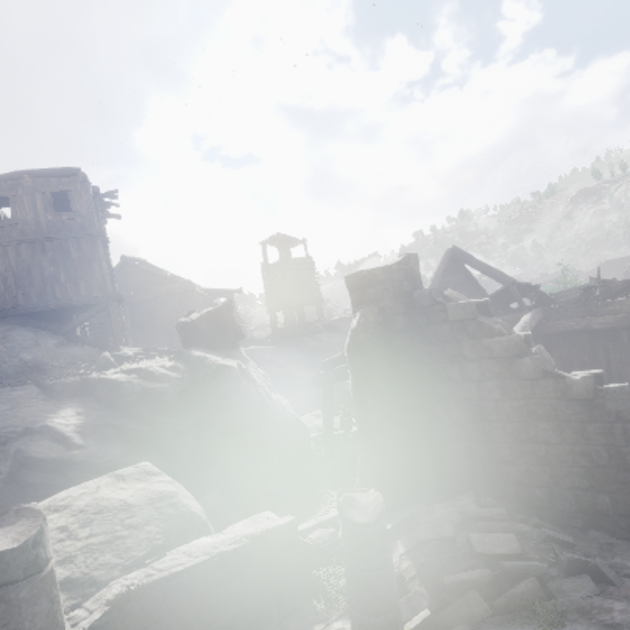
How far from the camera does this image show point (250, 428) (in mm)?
15585

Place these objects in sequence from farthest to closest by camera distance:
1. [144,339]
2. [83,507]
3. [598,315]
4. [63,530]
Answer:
1. [144,339]
2. [598,315]
3. [83,507]
4. [63,530]

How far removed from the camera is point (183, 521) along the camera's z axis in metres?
9.47

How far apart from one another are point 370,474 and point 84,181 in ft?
60.4

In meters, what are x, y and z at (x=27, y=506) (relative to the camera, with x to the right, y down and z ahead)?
(-2.07, 1.38, 3.41)

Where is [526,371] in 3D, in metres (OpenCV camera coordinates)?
(3.89, 1.09, 9.48)

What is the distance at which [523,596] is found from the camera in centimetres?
693

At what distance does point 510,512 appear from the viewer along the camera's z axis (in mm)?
9101

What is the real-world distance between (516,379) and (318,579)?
5164mm

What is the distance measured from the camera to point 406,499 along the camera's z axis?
10.5 meters

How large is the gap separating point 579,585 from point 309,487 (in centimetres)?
1034

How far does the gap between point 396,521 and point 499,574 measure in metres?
2.04

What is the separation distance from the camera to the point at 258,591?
7.52 metres

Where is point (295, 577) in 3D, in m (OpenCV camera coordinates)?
(-0.34, 4.37, 8.07)

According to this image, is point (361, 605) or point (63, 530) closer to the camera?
point (361, 605)

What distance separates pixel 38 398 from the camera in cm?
1455

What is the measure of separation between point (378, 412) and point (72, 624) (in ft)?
21.3

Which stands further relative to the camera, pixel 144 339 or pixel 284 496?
pixel 144 339

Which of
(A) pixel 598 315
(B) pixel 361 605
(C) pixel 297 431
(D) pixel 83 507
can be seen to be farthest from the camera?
(C) pixel 297 431

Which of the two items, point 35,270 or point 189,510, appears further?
point 35,270

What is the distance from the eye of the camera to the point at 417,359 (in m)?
11.0

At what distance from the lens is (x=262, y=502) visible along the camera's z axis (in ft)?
46.2

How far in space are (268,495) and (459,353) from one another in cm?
818
